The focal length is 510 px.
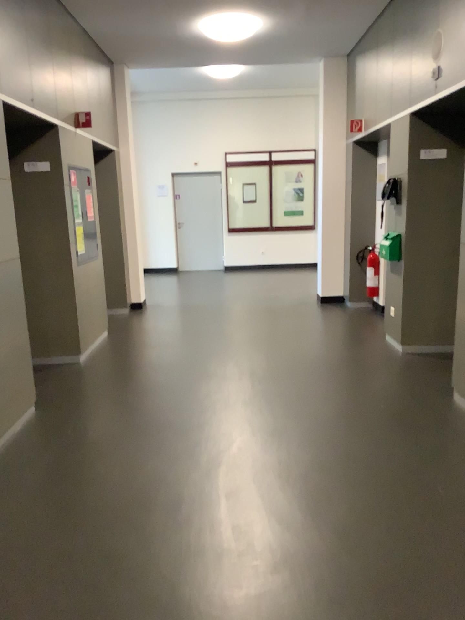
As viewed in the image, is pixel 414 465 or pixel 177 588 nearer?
pixel 177 588

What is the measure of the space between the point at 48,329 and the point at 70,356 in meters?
0.32

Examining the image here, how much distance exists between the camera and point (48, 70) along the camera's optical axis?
13.4ft

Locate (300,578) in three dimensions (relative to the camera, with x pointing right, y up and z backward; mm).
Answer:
(255, -1033, -1943)

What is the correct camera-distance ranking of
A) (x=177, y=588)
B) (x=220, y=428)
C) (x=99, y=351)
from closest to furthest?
1. (x=177, y=588)
2. (x=220, y=428)
3. (x=99, y=351)

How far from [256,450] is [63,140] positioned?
10.5 ft

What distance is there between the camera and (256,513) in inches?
92.7

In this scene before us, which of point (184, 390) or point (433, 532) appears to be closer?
point (433, 532)

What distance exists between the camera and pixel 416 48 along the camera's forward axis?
4035mm

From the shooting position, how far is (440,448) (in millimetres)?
2930

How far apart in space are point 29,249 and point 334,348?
2.93m

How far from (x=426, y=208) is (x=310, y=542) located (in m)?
3.26

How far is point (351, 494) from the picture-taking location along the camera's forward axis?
97.7 inches

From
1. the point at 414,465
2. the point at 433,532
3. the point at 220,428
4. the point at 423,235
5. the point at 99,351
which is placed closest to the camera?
the point at 433,532

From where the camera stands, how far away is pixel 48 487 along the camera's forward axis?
8.59ft

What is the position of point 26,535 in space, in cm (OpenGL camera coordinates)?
(-91, -100, -224)

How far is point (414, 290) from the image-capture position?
15.0ft

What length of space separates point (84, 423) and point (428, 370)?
276cm

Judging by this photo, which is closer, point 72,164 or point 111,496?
point 111,496

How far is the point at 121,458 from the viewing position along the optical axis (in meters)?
2.90

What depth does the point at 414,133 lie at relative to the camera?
173 inches

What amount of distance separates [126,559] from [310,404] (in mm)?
1826

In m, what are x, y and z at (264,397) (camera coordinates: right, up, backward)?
(0.22, -0.65, -3.73)
